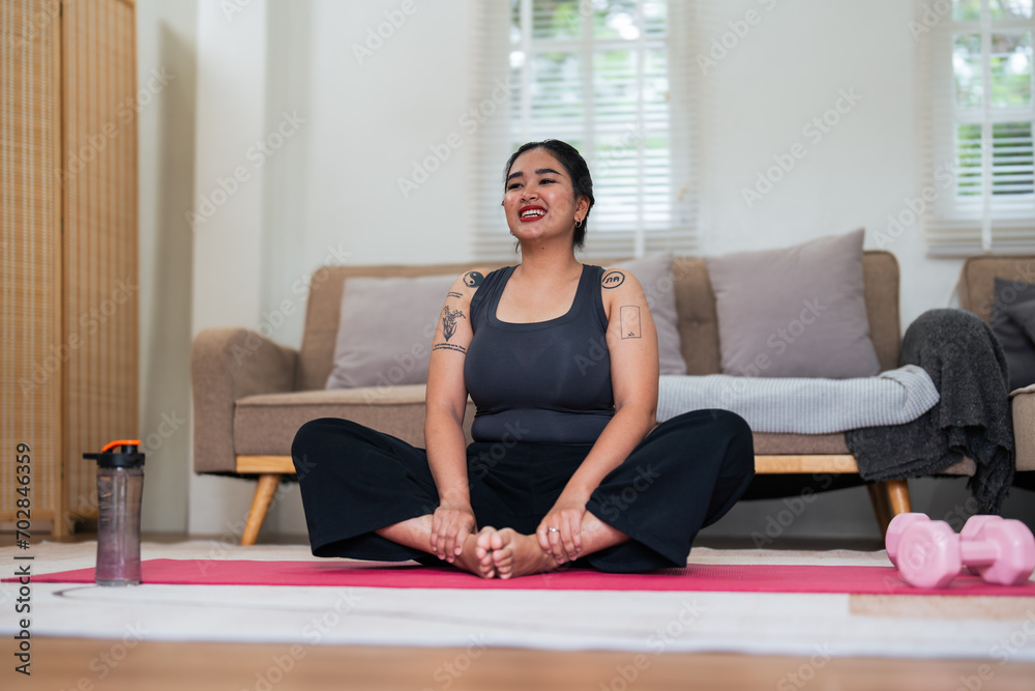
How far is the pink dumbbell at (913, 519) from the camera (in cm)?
157.6
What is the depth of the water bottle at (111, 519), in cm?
135.2
